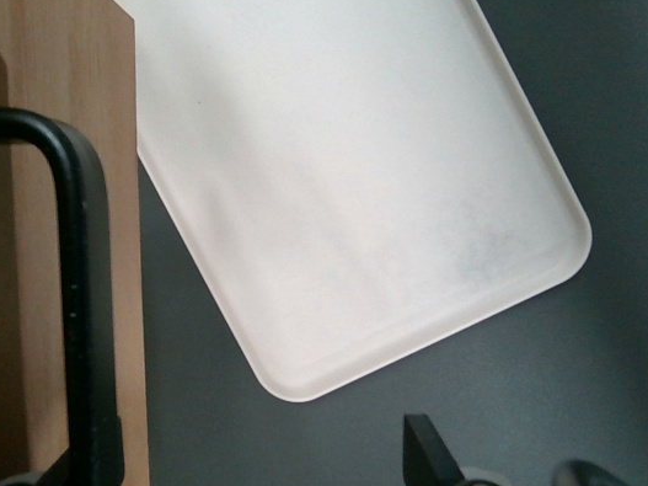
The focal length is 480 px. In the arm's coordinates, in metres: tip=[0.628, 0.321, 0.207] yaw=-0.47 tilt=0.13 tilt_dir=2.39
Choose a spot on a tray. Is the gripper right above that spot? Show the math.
Tray: pixel (349, 160)
Spot straight below the gripper: (312, 302)
Error right in the image ~ 0.031 m
Error up in the image ~ 0.108 m
Image right, in the arm's axes = (cos(yaw), sin(yaw)) = (cos(-0.47), sin(-0.47)) = (0.892, -0.453)
Image up, in the arm's axes = (-sin(yaw), cos(yaw)) = (0.453, 0.892)
Move = error right * image right + error up * image up = 0.031 * (0.892, -0.453) + 0.108 * (0.453, 0.892) = (0.077, 0.082) m
New position = tip + move = (0.628, 0.321) + (0.077, 0.082) = (0.705, 0.403) m
Distance to move = sqrt(0.077**2 + 0.082**2) = 0.112 m
Lined up (within 0.02 m)? 0.112 >= 0.02, so no
